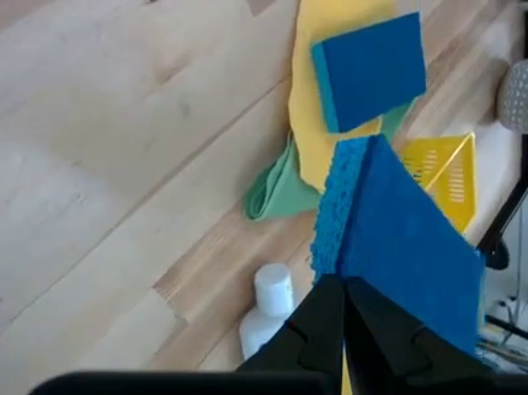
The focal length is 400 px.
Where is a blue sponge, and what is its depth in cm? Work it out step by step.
Location: (369, 65)
Endpoints: (360, 30), (385, 111)
Apparent span = √((385 - 360)² + (111 - 30)²) = 85 px
True span ≈ 6.1 cm
Depth = focal length × true span / apparent span = 400 × 6.1 / 85 = 28.7 cm
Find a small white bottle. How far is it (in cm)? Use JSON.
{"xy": [262, 321], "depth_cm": 28.8}
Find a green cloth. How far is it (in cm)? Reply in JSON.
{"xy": [278, 197], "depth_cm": 26.7}
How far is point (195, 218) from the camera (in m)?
0.246
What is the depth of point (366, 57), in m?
0.284
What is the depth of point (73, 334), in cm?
21.2
